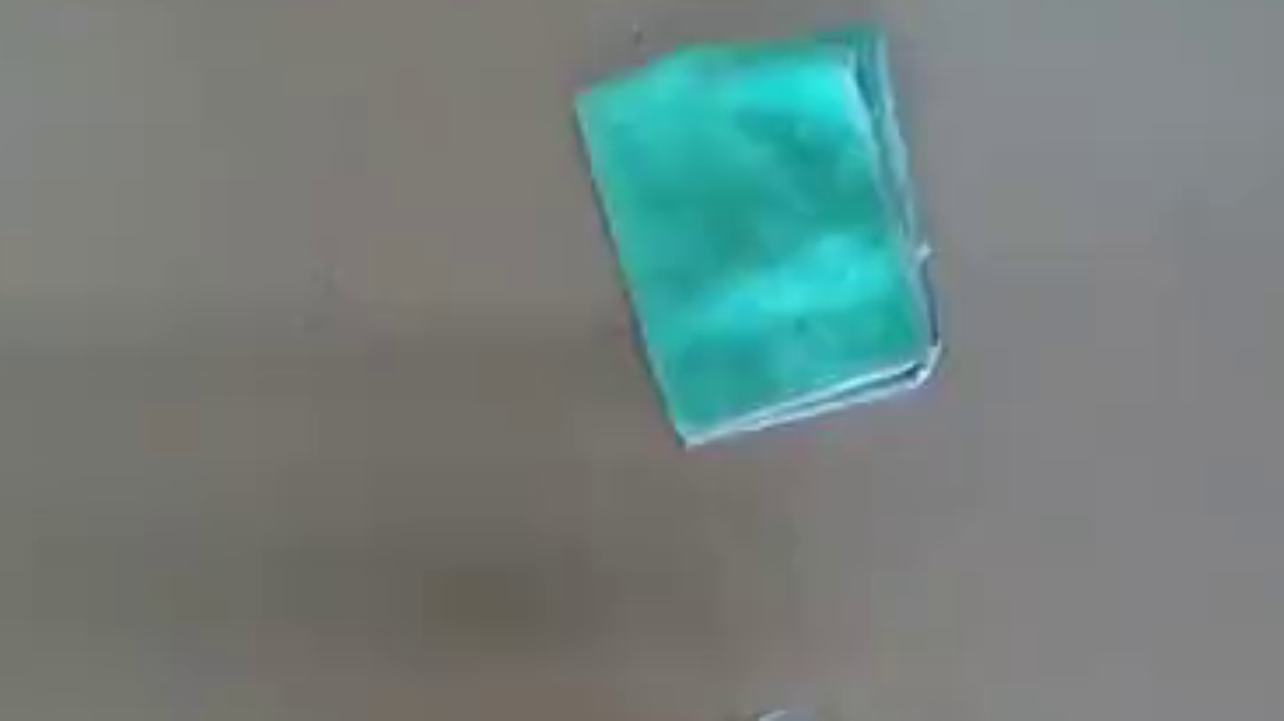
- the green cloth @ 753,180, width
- That'd be about 0.115 meters.
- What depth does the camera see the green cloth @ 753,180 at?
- Estimated at 0.518 meters.
